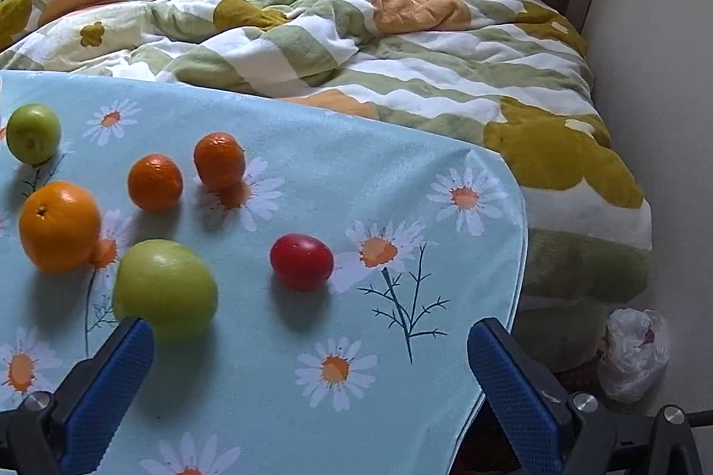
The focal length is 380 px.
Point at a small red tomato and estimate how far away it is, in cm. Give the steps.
Location: (301, 260)
Endpoints: (272, 247), (329, 276)
Size in the image = sqrt((329 - 272)^2 + (276 - 247)^2) = 64 px
Actual size ≈ 3.4 cm
Depth = focal length * actual size / size in the image = 380 * 3.4 / 64 = 20.2 cm
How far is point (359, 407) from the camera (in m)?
0.172
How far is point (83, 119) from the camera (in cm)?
28.9
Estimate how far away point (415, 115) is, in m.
0.475
